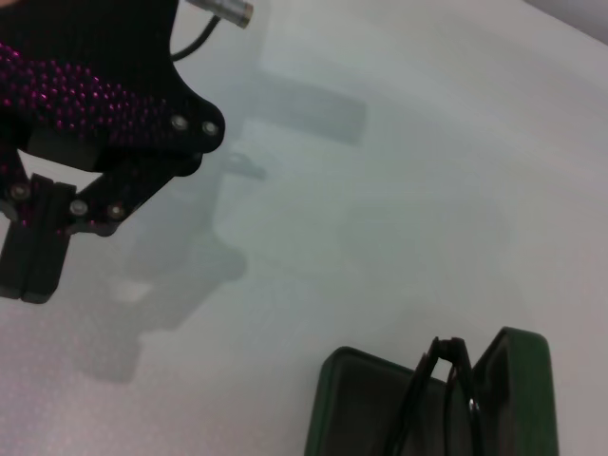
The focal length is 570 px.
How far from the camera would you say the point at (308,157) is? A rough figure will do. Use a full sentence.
The point at (308,157) is at a depth of 386 mm.

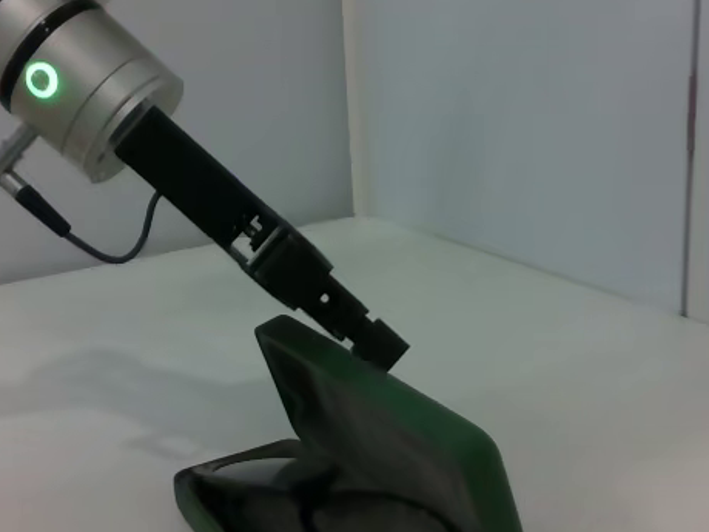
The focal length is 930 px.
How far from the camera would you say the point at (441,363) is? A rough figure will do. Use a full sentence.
The point at (441,363) is at a depth of 613 mm.

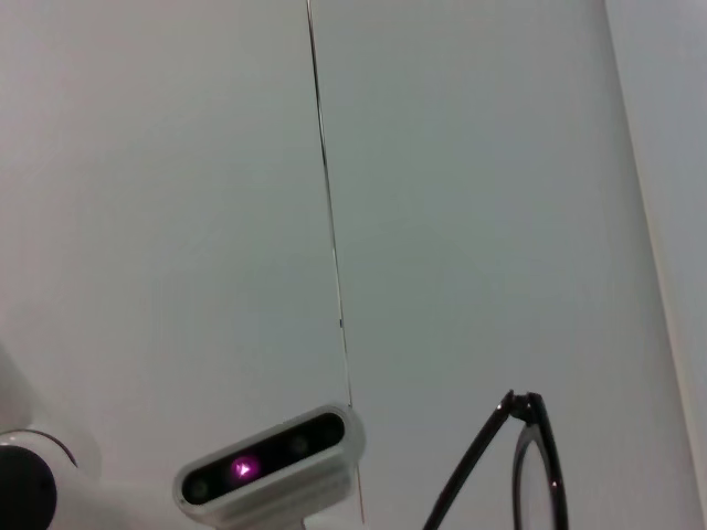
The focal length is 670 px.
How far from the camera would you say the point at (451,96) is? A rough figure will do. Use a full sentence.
The point at (451,96) is at a depth of 773 mm.

